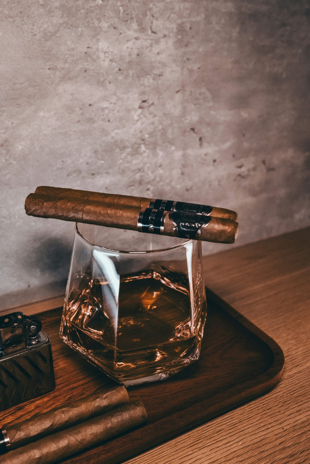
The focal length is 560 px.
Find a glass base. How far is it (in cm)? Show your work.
Position in the image: (149, 378)
Edge pixels: (122, 384), (176, 372)
Span in the image = √((176 − 122)² + (384 − 372)²) = 55 px
Physical span ≈ 3.6 cm
Depth = focal length × physical span ÷ span in the image = 560 × 3.6 ÷ 55 = 36.7 cm
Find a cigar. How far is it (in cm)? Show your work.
Position in the image: (134, 217)
Edge pixels: (24, 204), (236, 232)
Span in the image = √((236 − 24)² + (232 − 204)²) = 214 px
Physical span ≈ 13.0 cm
Depth = focal length × physical span ÷ span in the image = 560 × 13.0 ÷ 214 = 34.0 cm
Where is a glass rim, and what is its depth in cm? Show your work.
Position in the image: (125, 251)
Edge pixels: (76, 232), (193, 240)
Span in the image = √((193 − 76)² + (240 − 232)²) = 117 px
Physical span ≈ 7.2 cm
Depth = focal length × physical span ÷ span in the image = 560 × 7.2 ÷ 117 = 34.5 cm
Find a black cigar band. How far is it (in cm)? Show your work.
Position in the image: (181, 207)
Edge pixels: (149, 203), (211, 210)
Span in the image = √((211 − 149)² + (210 − 203)²) = 62 px
Physical span ≈ 3.8 cm
Depth = focal length × physical span ÷ span in the image = 560 × 3.8 ÷ 62 = 34.3 cm
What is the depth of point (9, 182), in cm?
42.5
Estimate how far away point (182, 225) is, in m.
0.331
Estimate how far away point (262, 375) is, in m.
0.373
